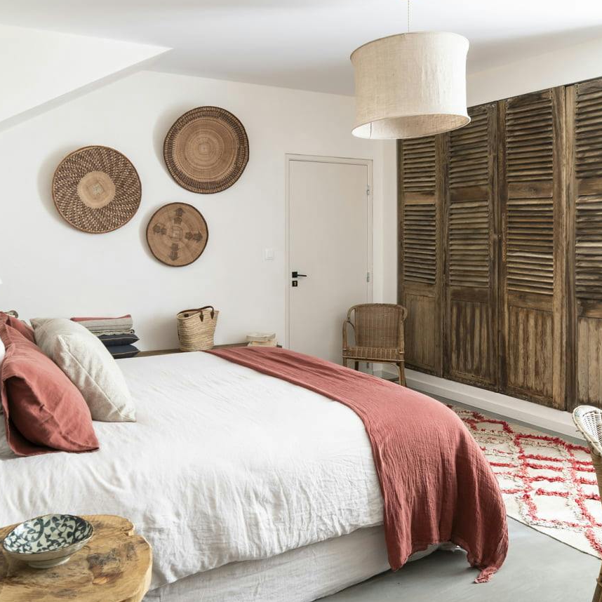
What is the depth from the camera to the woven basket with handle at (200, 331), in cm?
462.9
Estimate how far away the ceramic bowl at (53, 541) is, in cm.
155.0
